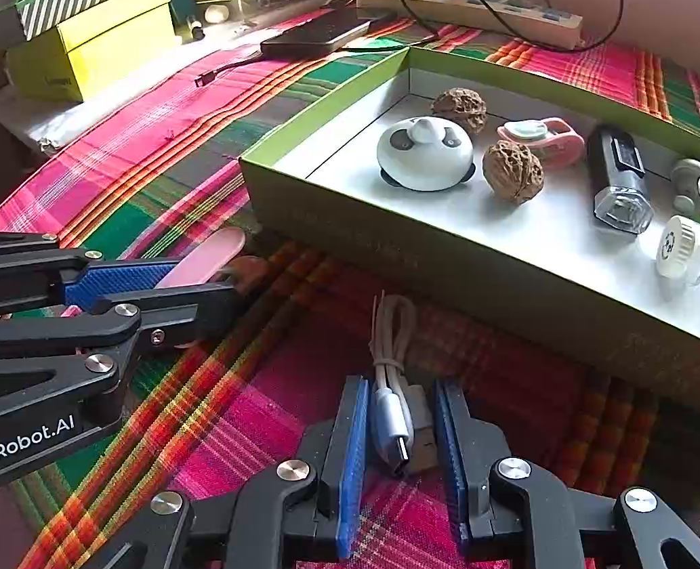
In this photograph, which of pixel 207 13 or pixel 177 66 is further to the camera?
pixel 207 13

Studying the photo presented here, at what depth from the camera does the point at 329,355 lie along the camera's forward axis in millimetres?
140

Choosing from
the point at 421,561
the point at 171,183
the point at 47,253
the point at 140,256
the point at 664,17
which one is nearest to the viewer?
the point at 421,561

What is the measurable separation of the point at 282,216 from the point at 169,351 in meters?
0.070

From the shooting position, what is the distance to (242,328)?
151 millimetres

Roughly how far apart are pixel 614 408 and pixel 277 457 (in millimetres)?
110

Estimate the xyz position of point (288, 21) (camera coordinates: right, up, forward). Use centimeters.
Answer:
(-8.1, 31.0, 42.1)

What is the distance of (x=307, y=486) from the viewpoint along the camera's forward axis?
0.075 m

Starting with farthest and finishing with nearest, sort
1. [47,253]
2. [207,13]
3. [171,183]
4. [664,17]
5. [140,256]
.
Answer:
[207,13], [664,17], [171,183], [140,256], [47,253]

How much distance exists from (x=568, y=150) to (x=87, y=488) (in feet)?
0.846

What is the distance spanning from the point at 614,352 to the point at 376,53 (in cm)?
30.3

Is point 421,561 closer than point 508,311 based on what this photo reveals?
Yes

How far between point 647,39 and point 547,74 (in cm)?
23.6

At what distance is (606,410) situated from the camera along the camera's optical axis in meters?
0.114

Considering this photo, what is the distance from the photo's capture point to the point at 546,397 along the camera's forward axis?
0.120 m

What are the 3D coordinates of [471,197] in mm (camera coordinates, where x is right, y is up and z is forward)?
(55, 40, 181)

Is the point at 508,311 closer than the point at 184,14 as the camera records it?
Yes

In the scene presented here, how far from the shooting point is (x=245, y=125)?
0.814 feet

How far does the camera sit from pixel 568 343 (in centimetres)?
12.1

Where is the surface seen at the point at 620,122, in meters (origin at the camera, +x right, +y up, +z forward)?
(0.144, 0.089, 0.180)

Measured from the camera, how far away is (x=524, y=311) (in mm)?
123

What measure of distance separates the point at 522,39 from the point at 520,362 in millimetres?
345

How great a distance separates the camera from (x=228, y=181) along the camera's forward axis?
212 millimetres
